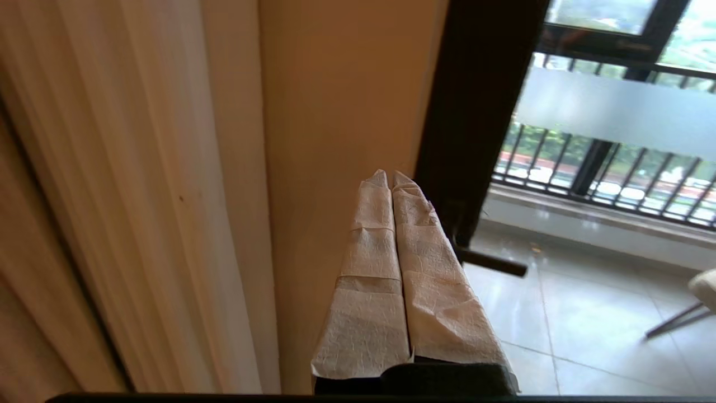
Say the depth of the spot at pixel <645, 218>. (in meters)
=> 1.94 m.
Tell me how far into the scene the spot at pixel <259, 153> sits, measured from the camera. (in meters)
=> 0.45 m.
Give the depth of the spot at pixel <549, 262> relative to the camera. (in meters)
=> 1.96 m.
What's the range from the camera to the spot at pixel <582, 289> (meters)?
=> 1.83 m.
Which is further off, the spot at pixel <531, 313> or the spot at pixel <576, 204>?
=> The spot at pixel <576, 204>.
